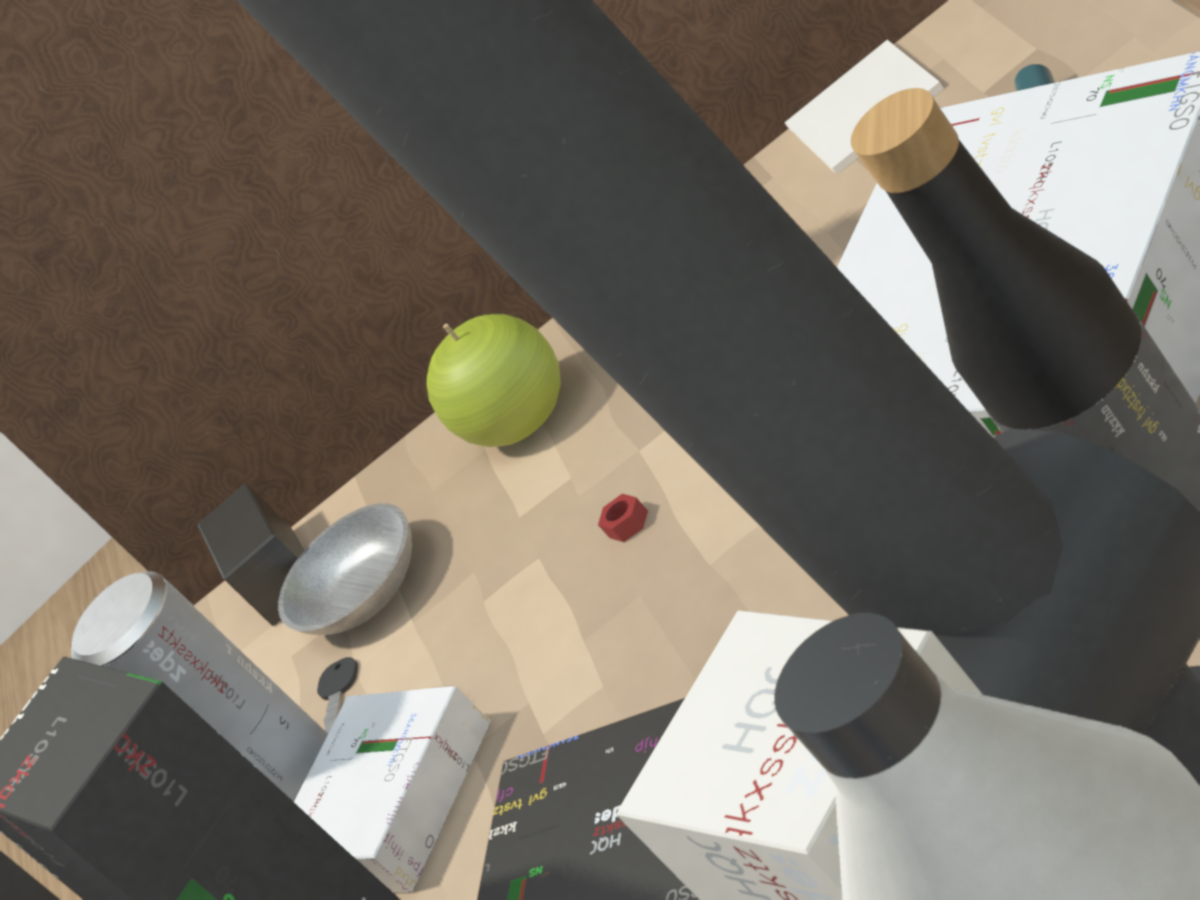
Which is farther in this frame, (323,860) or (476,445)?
(476,445)

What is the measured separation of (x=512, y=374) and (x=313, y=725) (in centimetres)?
19.9

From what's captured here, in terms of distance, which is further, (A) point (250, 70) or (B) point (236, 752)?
(A) point (250, 70)

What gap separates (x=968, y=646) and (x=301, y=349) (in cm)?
72.2

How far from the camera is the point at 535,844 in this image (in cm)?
100.1

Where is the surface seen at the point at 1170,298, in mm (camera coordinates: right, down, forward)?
(221, -59, 969)

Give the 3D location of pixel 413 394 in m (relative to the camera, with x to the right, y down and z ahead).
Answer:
(-0.105, -0.031, 1.409)

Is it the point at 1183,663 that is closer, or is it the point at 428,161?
the point at 428,161

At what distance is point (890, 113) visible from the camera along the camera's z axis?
79.6 cm

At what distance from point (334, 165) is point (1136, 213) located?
1.653 ft

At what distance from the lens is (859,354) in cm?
68.8

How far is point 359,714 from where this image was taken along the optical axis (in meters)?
1.122

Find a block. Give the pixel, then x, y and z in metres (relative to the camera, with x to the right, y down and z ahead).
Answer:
[252,549], at (-0.174, 0.050, 1.253)

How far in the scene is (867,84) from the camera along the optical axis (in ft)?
4.201

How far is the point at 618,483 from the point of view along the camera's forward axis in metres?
1.177

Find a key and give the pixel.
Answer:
[336,686]

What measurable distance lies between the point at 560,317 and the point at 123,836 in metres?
0.311

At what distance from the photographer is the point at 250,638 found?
127.9 cm

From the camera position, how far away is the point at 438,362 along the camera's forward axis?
1.230 m
